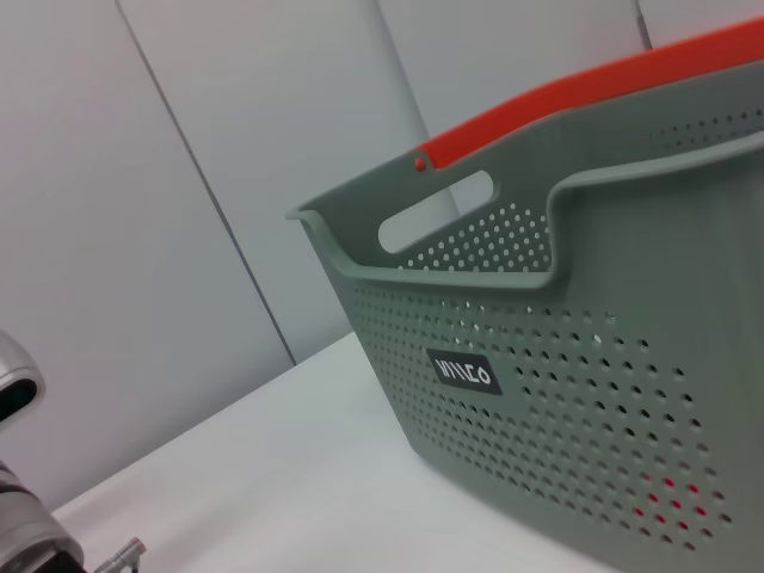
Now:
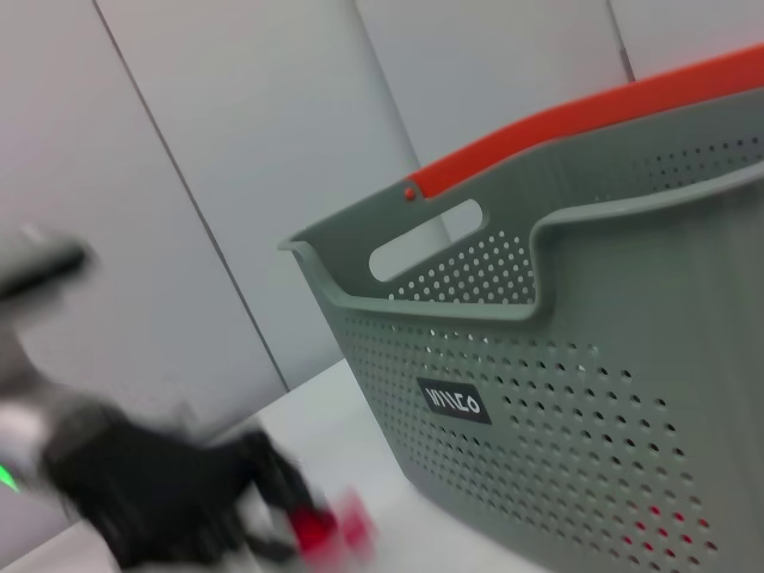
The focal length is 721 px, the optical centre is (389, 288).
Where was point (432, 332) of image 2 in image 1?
[443, 302]
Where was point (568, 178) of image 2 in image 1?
[582, 149]
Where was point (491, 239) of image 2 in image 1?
[502, 211]
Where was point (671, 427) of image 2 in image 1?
[688, 398]
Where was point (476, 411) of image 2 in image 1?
[487, 382]
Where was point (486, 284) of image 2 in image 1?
[496, 257]
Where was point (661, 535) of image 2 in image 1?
[674, 507]
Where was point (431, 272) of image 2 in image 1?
[441, 244]
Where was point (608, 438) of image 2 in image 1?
[622, 409]
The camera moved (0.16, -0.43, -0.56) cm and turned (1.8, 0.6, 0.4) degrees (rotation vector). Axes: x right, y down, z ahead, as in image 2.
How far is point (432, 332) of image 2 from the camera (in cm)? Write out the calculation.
In image 1: (443, 302)
Lens distortion: small
With the camera's turn undone = (443, 302) rotated by (-1.8, -0.6, -0.4) degrees = (436, 324)
Parallax in y = 324 - 332 = -8 px, too small to triangulate
Depth by eye ~ 35.7 cm
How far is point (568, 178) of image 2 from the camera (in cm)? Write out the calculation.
In image 1: (582, 149)
Lens distortion: small
With the camera's turn undone = (582, 149) rotated by (-1.8, -0.6, -0.4) degrees = (572, 171)
Parallax in y = 171 - 178 = -7 px, too small to triangulate
Depth by eye ~ 57.6 cm
